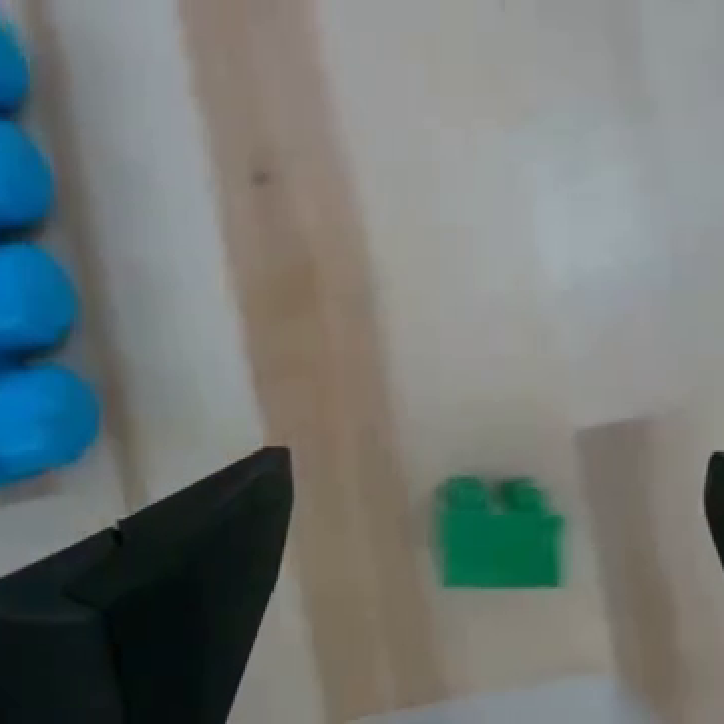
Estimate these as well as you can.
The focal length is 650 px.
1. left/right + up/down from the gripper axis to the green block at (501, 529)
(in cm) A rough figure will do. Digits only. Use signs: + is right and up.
[1, -4]
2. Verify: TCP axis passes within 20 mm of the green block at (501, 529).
No.
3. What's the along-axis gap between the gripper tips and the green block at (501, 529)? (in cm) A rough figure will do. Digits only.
5
